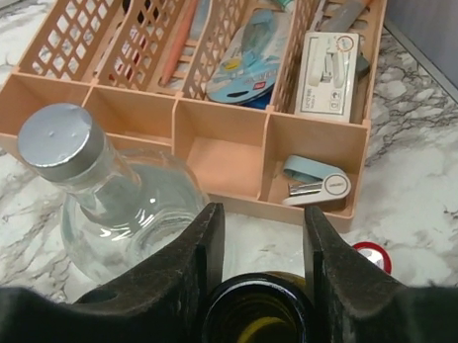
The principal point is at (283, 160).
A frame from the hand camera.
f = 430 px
Prompt: How many meters is the dark bottle from the camera along each axis? The axes are x right, y down, z forward; give signed x, y, z.
Response: (-0.007, 0.038, 0.103)

